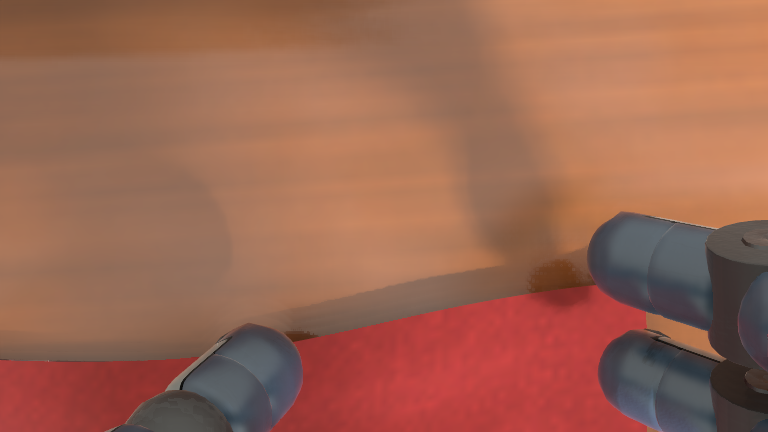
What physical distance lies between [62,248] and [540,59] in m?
0.119

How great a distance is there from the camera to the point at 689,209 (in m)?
0.151

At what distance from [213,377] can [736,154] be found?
0.400 ft

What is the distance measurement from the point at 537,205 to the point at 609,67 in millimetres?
37

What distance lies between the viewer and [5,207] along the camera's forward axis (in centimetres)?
15.9

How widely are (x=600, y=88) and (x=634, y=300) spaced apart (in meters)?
0.065

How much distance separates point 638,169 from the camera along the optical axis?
0.503 ft

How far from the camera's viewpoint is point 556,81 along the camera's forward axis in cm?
15.8

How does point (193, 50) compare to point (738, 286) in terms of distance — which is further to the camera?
point (193, 50)

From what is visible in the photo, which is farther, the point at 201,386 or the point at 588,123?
the point at 588,123

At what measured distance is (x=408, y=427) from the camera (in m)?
0.142

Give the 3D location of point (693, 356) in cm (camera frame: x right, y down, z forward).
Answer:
(5.1, 2.3, 11.2)

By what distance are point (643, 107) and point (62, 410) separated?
0.145 metres

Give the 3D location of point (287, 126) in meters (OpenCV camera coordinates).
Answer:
(-0.023, -0.021, 0.159)

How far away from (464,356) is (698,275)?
57 mm

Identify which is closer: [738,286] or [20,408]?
[738,286]

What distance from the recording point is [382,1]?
0.163m

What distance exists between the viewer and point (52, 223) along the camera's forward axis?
0.517ft

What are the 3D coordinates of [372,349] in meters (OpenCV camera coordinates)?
(-0.002, 0.028, 0.143)

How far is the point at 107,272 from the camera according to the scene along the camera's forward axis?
0.508 feet

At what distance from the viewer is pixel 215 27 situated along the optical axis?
16.4 centimetres
